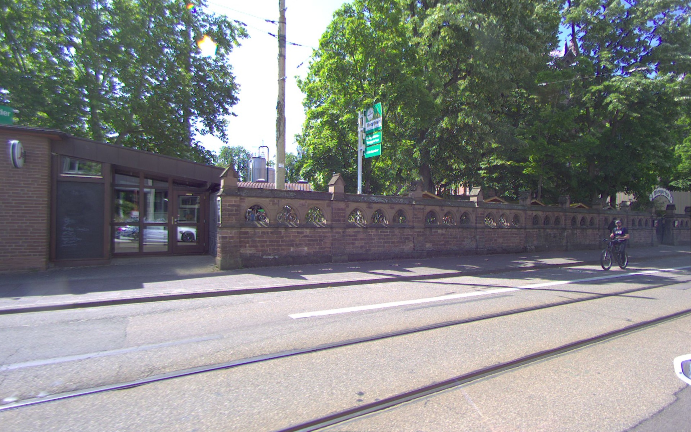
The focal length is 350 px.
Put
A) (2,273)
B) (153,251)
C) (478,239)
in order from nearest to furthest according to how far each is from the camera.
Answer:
(2,273) < (153,251) < (478,239)

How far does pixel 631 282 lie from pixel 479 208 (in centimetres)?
677

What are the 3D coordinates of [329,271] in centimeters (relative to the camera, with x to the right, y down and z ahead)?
(-52, 142, 986)

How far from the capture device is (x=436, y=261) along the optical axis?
40.6 ft

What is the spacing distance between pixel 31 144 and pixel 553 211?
21076mm

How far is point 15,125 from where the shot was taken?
8.32 meters

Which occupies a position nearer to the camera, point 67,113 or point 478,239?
point 478,239

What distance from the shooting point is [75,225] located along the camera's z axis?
9448 mm

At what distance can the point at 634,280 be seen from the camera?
9660 millimetres

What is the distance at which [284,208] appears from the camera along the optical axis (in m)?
11.1

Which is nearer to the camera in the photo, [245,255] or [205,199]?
[245,255]

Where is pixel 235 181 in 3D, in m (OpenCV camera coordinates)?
(-3.27, -1.03, 10.27)

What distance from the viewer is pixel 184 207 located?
40.7 feet

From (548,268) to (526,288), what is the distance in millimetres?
4787

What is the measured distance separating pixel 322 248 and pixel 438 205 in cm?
549

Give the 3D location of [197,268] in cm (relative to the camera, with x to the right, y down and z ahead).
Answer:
(-413, 130, 969)

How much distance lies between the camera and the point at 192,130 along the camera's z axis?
26.1 metres

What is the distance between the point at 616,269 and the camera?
11916 mm

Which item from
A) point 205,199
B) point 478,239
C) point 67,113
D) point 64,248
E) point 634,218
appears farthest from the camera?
point 634,218

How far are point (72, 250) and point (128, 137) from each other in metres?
20.2

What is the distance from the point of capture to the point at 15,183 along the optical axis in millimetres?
8578

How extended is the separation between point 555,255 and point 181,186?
1536 cm

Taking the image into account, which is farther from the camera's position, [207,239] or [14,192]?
[207,239]
